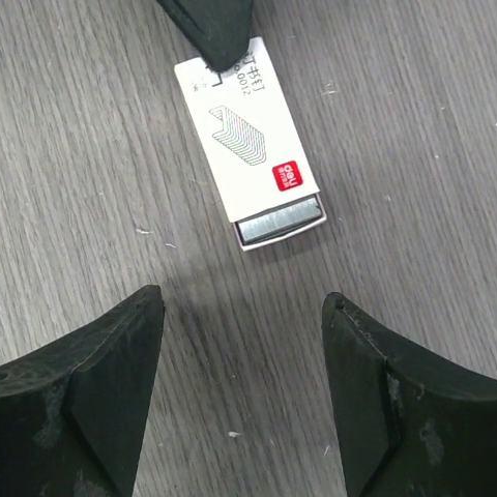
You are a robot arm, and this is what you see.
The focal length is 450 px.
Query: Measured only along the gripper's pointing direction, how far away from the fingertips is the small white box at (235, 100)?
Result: 4.7 centimeters.
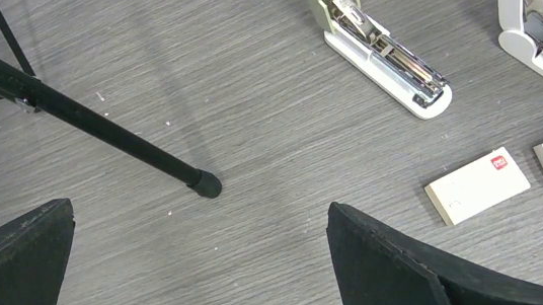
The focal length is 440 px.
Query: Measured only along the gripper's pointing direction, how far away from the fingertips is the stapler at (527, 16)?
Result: 17.8 centimeters.
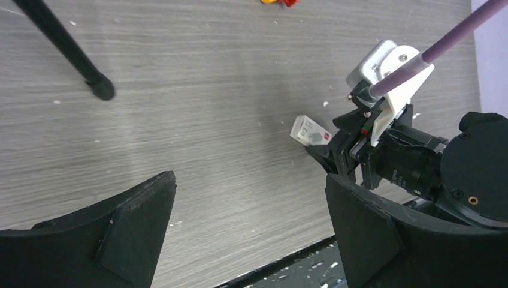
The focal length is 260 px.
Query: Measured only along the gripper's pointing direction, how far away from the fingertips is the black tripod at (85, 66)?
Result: 9.0 centimeters.
